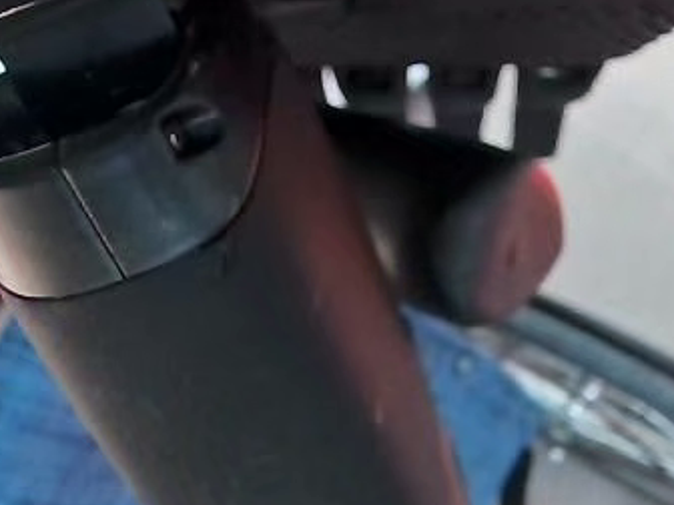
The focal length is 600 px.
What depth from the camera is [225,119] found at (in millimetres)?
60

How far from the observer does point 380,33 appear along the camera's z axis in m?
0.064

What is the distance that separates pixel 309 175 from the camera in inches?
2.64

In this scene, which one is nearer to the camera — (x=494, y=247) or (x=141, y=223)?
(x=141, y=223)

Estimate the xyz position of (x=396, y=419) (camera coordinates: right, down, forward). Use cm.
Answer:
(0.7, 2.1, 7.5)

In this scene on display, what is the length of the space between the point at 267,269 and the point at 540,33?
0.039 m

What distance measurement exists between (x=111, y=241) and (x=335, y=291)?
24mm

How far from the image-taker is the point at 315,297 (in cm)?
6.7

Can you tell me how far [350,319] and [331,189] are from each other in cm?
1.5

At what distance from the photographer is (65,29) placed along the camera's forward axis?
5.7cm

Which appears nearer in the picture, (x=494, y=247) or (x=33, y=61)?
(x=33, y=61)

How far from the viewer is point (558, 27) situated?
6.2 cm

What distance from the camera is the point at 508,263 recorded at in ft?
0.310

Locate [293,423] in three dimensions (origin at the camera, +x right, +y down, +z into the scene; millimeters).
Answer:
(-5, 20, 70)

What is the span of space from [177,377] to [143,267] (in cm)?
1.3

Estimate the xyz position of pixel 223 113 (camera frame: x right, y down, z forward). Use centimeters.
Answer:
(-1.1, -1.4, 6.0)

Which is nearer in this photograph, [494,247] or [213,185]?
[213,185]

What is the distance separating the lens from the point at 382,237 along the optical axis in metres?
0.092

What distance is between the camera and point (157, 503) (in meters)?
0.075

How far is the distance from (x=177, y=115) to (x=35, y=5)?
1.5 centimetres
